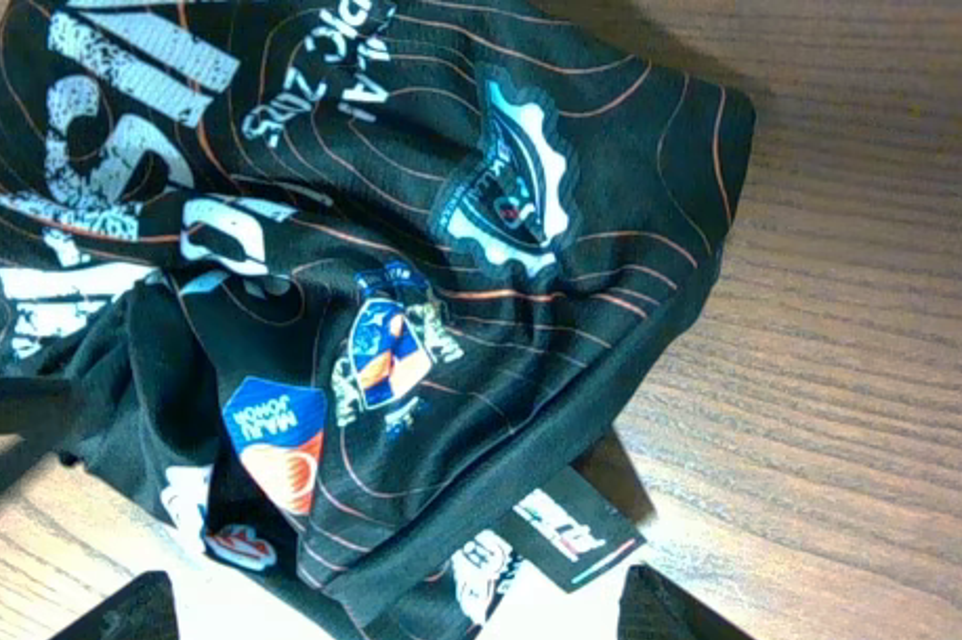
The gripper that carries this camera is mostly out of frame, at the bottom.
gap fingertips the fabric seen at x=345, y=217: 12.7 cm.
